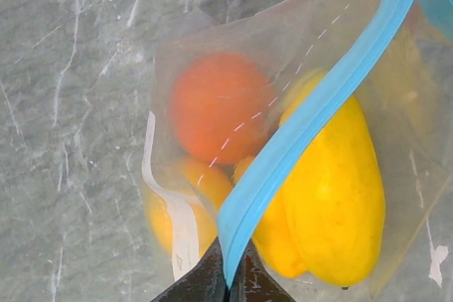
How far is the orange fruit at [222, 93] from me, looking through this camera? Reply in plain English.
Answer: Maybe 33.6 centimeters.
Is the breadth of the orange fruit at [222, 93] smaller than 4 centimeters? (Y/N)
Answer: N
